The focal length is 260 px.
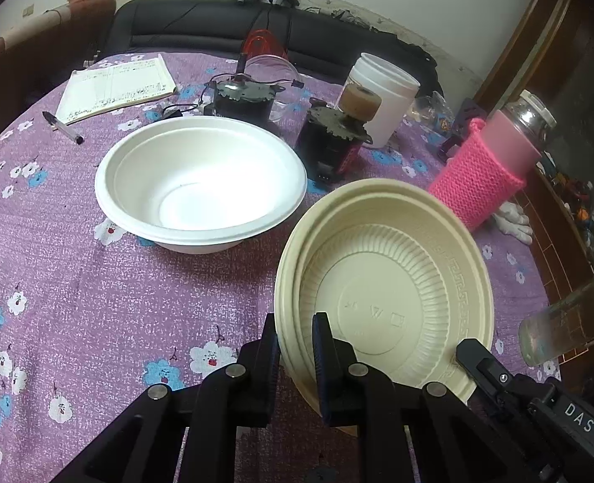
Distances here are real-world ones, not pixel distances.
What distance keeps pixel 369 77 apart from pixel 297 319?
0.266 m

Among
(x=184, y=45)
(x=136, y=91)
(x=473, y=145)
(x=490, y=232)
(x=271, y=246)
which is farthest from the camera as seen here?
(x=184, y=45)

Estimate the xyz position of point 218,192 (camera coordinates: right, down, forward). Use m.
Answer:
(-0.058, -0.037, 0.184)

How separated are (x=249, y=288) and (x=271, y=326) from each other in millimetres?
53

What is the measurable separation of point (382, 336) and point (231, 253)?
11.2cm

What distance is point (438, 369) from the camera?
13.3 cm

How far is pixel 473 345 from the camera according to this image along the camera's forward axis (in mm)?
118

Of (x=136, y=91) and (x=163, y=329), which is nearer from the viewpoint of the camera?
(x=163, y=329)

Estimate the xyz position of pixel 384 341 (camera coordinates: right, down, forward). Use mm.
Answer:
(58, 65, 152)

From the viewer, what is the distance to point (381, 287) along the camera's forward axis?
169 millimetres

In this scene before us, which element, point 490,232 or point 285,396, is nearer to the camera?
point 285,396

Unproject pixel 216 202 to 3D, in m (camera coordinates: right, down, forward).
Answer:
(-0.059, -0.028, 0.179)

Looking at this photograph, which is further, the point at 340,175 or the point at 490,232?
the point at 490,232

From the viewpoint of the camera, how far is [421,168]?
1.061 ft

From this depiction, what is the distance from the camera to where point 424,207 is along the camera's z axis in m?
0.159

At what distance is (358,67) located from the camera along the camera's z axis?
0.800 ft

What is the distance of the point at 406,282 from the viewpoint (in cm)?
17.5

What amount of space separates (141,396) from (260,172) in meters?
0.156

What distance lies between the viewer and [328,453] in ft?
0.357

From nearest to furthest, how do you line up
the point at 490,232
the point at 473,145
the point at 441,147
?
the point at 473,145
the point at 490,232
the point at 441,147

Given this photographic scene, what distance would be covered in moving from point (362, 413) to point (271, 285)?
104mm

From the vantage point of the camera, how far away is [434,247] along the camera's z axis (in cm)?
17.0

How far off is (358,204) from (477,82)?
179.9cm
